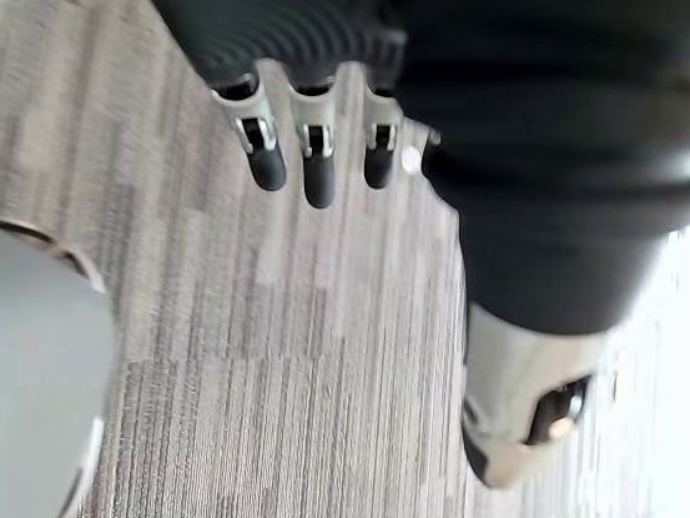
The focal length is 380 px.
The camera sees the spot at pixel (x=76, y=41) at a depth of 0.507m.
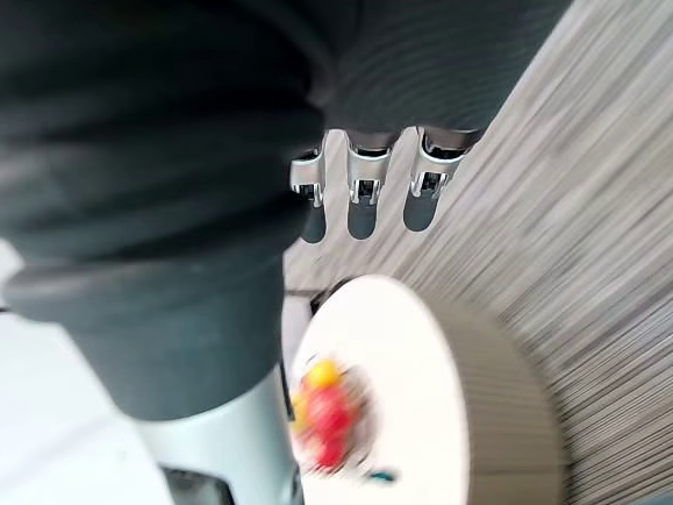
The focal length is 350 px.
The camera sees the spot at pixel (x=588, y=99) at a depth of 0.667m.
